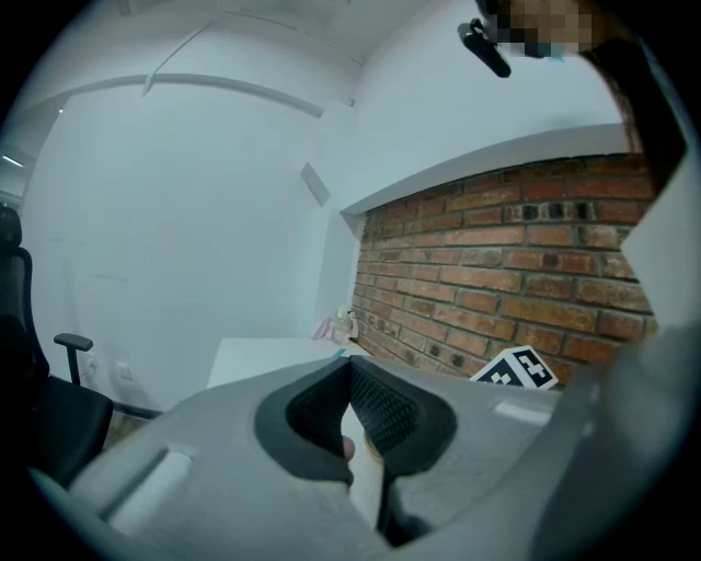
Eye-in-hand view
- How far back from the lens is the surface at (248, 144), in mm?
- 655 mm
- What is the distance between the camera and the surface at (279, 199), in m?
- 0.791 m
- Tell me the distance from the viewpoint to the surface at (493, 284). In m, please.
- 0.343 m
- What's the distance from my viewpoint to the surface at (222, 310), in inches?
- 27.1 in
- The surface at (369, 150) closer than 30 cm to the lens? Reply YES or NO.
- NO
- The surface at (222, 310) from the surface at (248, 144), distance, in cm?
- 88.2 cm
